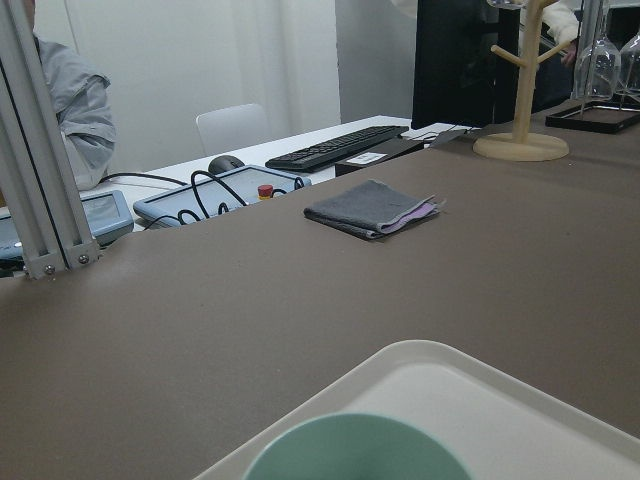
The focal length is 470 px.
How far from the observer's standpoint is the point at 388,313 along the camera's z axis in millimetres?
374

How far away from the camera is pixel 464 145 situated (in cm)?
82.8

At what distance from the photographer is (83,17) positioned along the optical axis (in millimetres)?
2015

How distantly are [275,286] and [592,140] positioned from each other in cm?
67.7

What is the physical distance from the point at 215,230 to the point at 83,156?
730 millimetres

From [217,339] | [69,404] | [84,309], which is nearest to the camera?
[69,404]

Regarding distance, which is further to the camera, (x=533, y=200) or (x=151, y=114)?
(x=151, y=114)

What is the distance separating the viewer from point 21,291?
44.8cm

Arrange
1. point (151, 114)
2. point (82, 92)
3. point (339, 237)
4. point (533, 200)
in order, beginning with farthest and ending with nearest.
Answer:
point (151, 114), point (82, 92), point (533, 200), point (339, 237)

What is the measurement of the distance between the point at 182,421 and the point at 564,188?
21.35 inches

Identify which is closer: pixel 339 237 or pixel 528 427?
pixel 528 427

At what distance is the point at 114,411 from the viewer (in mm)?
295

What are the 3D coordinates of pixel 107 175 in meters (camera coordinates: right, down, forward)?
(-0.532, -0.168, 1.162)

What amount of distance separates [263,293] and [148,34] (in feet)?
7.18

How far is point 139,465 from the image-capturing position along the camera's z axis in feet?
0.84

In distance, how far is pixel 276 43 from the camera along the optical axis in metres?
2.44

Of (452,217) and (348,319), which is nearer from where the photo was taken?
(348,319)

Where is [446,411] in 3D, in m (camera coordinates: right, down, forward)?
(0.075, 0.100, 0.276)

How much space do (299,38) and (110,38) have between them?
891mm

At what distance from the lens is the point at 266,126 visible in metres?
1.93

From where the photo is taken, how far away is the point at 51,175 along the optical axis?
0.45m

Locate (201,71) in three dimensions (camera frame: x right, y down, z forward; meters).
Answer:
(-0.612, -0.881, 2.391)

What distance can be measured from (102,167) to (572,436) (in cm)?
114.1
